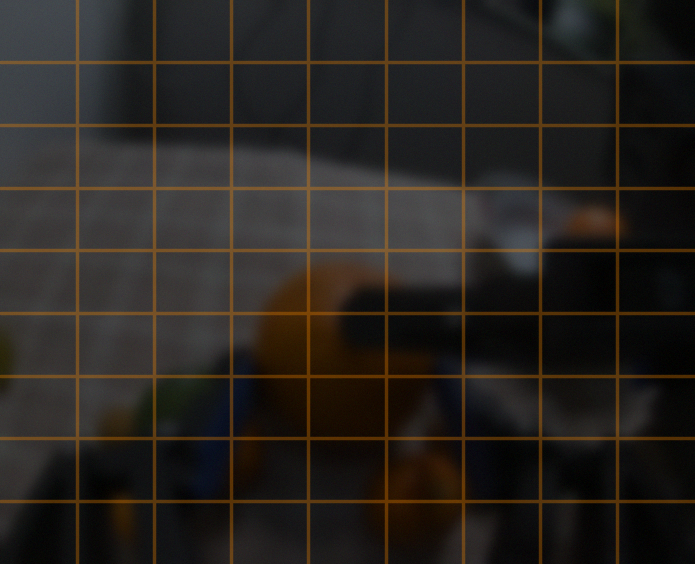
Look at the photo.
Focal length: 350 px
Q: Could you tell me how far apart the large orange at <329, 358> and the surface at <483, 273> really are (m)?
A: 0.168 metres
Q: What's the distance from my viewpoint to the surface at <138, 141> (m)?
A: 0.494 metres
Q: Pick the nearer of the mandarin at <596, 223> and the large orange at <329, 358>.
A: The large orange
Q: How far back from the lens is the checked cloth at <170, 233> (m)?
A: 0.189 metres
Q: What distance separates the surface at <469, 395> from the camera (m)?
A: 0.091 metres
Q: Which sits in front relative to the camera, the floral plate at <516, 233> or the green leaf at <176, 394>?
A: The green leaf
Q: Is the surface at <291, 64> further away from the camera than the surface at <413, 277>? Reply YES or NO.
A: YES
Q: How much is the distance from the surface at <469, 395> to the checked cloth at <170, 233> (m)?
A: 0.182 metres
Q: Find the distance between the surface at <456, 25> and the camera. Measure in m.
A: 0.399 metres
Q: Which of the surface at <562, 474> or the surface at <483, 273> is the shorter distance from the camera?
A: The surface at <562, 474>
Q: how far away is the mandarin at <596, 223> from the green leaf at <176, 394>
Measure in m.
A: 0.281 metres
